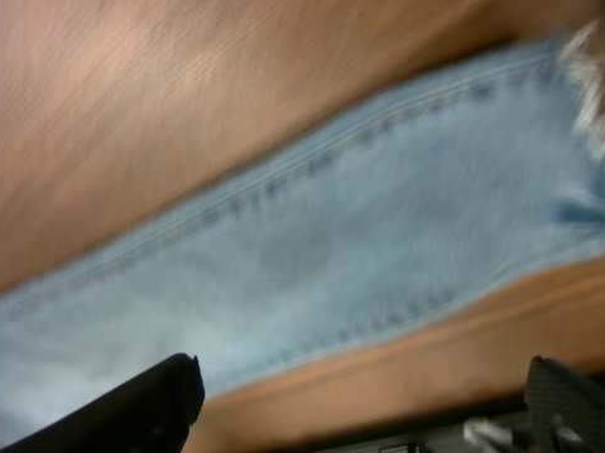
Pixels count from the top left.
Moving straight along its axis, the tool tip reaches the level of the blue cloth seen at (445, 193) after 13.2 centimeters.
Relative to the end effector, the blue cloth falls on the right.
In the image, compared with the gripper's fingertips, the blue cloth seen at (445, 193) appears higher.
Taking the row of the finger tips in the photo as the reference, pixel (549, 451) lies below it.
